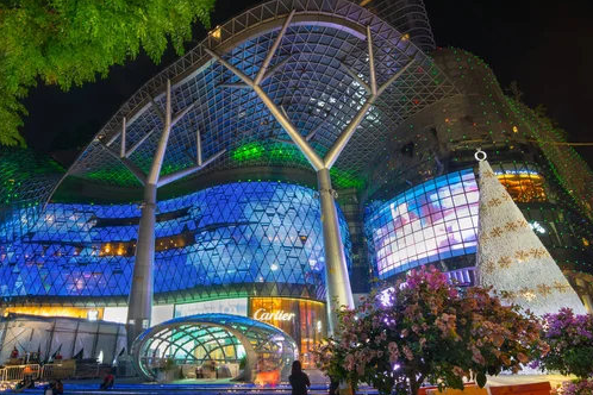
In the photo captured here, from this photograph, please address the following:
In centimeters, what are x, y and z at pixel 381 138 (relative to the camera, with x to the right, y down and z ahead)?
(1094, -756, 4722)

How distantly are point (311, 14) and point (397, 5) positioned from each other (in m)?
52.4

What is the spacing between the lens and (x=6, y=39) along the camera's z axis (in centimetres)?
637

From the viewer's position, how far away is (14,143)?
28.6 feet

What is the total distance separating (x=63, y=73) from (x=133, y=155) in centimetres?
3936

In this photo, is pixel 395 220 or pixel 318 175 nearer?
pixel 318 175

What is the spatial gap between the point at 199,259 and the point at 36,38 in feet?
134

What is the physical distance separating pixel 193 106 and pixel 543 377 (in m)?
35.1

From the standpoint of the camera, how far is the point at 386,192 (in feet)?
152

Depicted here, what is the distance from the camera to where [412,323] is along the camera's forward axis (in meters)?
5.10

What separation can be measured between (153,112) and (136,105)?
1.92 metres

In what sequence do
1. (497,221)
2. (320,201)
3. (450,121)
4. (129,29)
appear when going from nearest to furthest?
(129,29) → (497,221) → (320,201) → (450,121)

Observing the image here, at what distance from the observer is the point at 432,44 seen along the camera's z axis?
70.3 meters

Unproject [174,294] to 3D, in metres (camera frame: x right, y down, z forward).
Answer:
(-15.49, 12.32, 45.09)

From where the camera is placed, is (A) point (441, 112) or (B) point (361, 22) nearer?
(B) point (361, 22)

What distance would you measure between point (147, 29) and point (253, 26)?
26683 millimetres

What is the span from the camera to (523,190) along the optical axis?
3698cm

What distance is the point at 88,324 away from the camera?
110 feet

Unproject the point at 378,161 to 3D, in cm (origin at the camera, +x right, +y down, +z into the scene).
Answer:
(1080, -478, 4857)

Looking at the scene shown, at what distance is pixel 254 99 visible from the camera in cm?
4052

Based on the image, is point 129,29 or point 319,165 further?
point 319,165

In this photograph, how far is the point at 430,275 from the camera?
564cm

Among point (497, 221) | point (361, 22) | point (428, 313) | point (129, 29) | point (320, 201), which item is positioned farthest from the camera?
point (361, 22)
